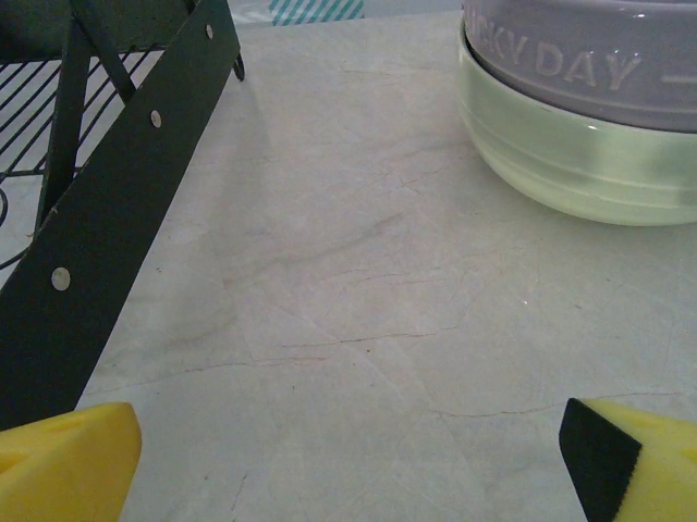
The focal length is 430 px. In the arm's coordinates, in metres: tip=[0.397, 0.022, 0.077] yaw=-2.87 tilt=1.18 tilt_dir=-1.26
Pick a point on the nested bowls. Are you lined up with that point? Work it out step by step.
Nested bowls: pixel (579, 112)
Going straight down, the gripper lands at: (368, 494)
Error right in the image: about 0.079 m
Error up in the image: about 0.095 m
Image right, in the arm's axes = (cos(yaw), sin(yaw)) = (cos(-2.87), sin(-2.87)) = (-0.963, -0.268)
Image up, in the arm's axes = (-sin(yaw), cos(yaw)) = (0.268, -0.963)
Move = error right * image right + error up * image up = 0.079 * (-0.963, -0.268) + 0.095 * (0.268, -0.963) = (-0.051, -0.113) m
Target = tip + move = (0.397, 0.022) + (-0.051, -0.113) = (0.346, -0.091) m
Length of the move = sqrt((-0.051)^2 + (-0.113)^2) = 0.124 m
Lined up (within 0.02 m)? 0.124 >= 0.02, so no
